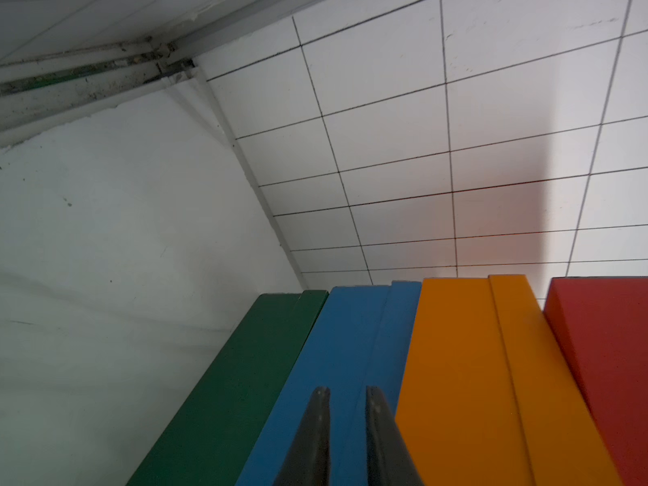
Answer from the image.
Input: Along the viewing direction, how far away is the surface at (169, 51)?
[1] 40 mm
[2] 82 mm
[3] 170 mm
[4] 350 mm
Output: [4]
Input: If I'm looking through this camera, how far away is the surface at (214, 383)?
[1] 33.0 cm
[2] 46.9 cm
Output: [1]
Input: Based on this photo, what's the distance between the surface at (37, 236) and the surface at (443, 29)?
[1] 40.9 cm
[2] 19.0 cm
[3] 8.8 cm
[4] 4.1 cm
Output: [1]
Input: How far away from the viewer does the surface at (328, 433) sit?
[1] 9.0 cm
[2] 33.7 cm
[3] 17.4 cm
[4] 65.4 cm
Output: [1]
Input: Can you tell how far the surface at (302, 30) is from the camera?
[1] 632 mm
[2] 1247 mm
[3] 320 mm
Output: [3]
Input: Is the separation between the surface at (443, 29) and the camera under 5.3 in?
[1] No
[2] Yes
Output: [1]
